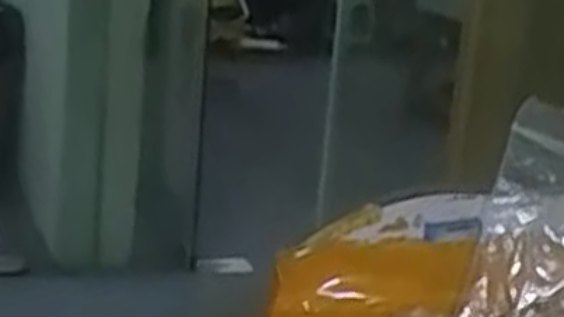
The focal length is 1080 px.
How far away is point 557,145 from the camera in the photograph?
1.374ft

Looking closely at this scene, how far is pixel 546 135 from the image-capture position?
0.416 meters

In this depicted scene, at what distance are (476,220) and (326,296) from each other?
0.212 feet

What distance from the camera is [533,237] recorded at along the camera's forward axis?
41.4 centimetres

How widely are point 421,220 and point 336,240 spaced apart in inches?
1.33

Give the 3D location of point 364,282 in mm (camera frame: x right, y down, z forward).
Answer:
(31, 47, 409)

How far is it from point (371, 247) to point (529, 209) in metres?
0.063

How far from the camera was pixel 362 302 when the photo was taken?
1.355 ft

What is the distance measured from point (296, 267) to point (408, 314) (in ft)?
0.158

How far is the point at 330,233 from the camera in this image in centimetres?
40.7

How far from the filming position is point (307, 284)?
0.405 m

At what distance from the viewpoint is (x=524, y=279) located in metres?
0.409

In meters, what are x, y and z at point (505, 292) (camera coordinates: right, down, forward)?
(0.085, 0.051, 0.409)

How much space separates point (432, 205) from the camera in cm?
41.1

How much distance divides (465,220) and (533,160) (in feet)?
0.115

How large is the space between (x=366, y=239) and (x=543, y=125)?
81 mm

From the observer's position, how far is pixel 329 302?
409mm

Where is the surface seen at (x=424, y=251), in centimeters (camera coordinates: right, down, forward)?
(5.4, 3.6, 41.3)
